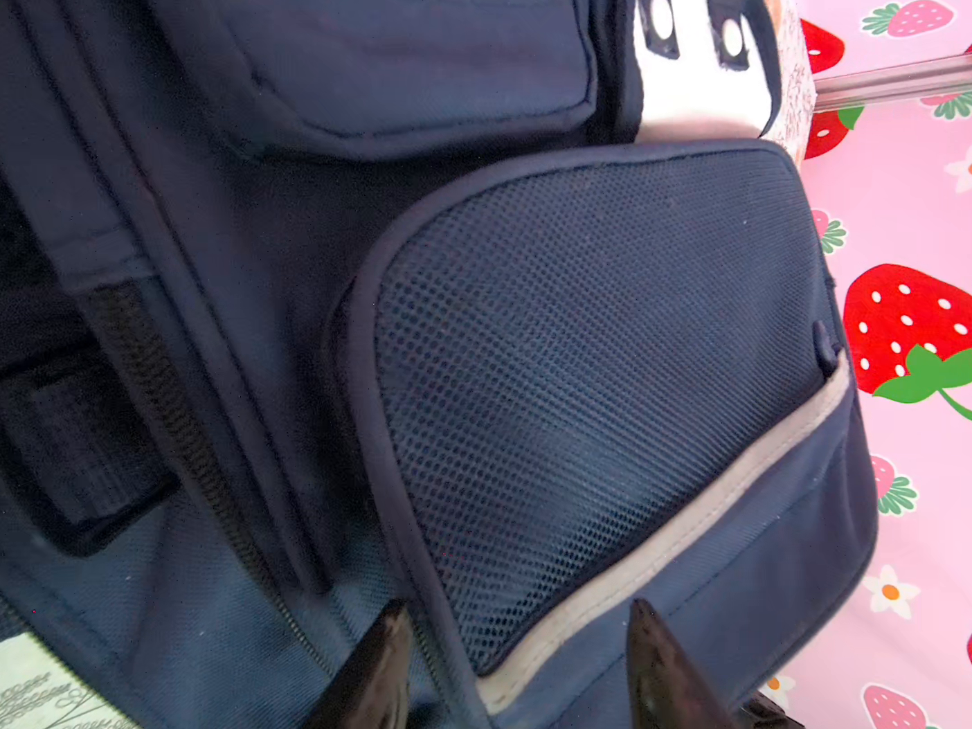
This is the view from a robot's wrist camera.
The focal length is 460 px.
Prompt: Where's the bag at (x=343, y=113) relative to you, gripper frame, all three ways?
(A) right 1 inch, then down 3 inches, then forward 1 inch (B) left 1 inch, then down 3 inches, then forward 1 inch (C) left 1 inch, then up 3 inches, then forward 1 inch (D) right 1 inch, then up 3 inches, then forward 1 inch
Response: C

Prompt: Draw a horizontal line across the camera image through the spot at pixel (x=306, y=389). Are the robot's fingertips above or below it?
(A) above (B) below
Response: B

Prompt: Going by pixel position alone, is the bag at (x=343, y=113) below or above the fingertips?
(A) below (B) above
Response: B

